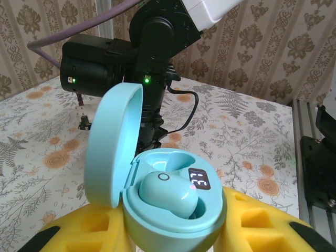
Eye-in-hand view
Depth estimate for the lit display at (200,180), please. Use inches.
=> Approximately 3.4 inches
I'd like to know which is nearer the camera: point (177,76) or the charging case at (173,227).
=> The charging case at (173,227)
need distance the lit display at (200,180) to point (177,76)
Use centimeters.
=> Approximately 19.6 centimeters
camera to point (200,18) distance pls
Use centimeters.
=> Approximately 20.5 centimeters
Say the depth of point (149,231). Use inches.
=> Approximately 2.4 inches
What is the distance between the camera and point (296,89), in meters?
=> Approximately 0.646 meters
